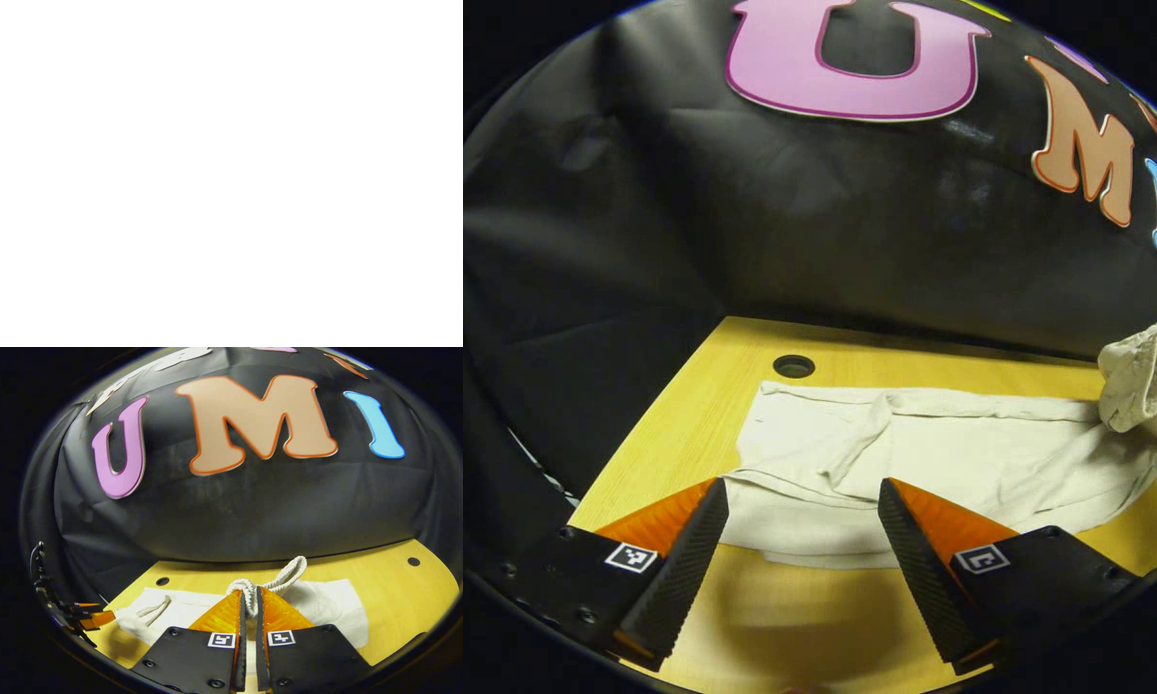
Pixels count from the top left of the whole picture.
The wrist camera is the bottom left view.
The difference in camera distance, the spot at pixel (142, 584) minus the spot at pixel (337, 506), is 13.4 cm.
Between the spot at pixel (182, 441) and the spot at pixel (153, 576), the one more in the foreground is the spot at pixel (182, 441).
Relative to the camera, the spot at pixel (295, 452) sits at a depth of 24.8 cm.
